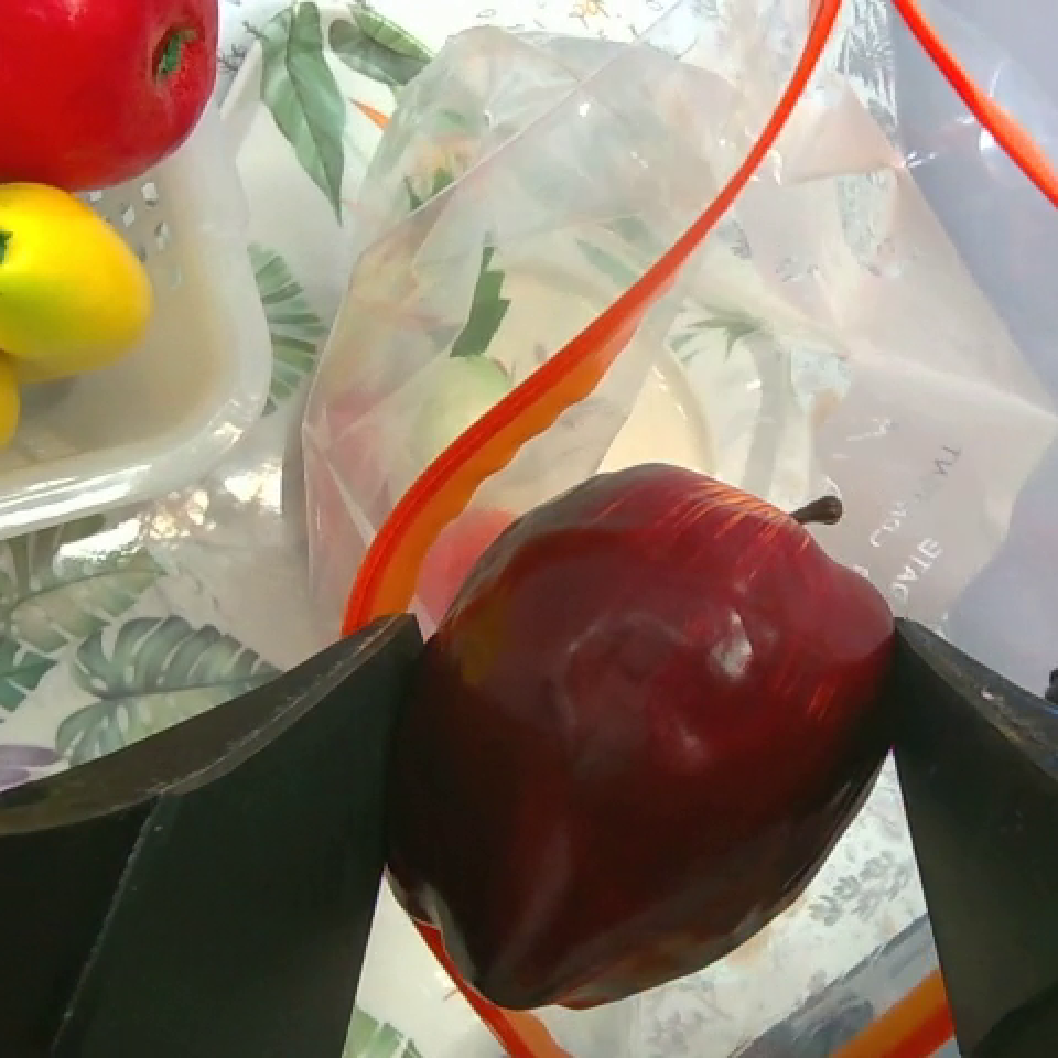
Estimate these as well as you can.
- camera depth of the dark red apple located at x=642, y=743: 10.8 cm.
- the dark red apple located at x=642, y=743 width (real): 6.8 cm.
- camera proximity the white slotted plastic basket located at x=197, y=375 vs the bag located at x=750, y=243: The white slotted plastic basket.
